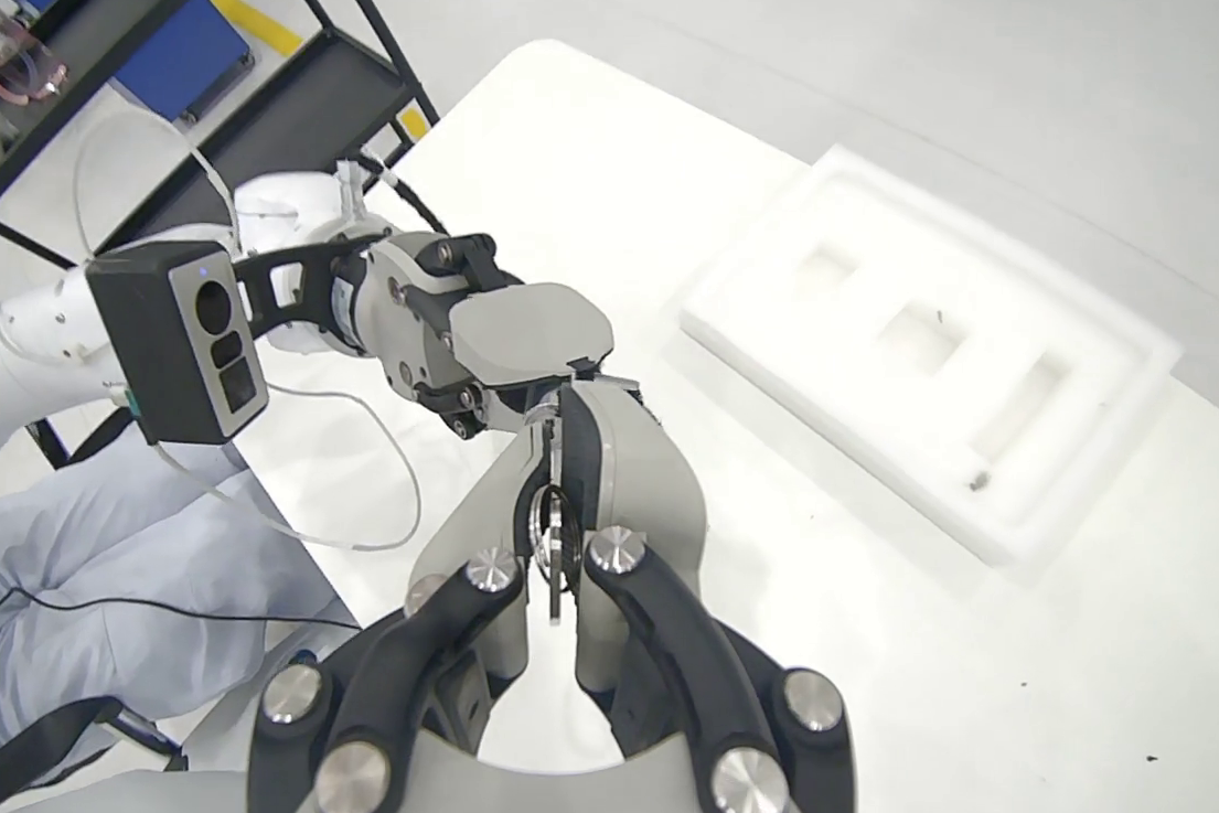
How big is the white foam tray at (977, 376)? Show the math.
Actual size ≈ 31.8 cm
Edge pixels: (767, 213), (1107, 472)
Size in the image = √((1107 - 767)² + (472 - 213)²) = 427 px
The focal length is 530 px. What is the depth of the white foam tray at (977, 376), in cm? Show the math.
Distance = focal length × actual size / size in the image = 530 × 31.8 / 427 = 39.5 cm
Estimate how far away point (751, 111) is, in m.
1.25
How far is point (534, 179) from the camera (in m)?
0.57
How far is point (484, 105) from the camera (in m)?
0.62
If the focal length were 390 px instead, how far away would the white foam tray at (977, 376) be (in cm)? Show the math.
Distance = focal length × actual size / size in the image = 390 × 31.8 / 427 = 29.0 cm
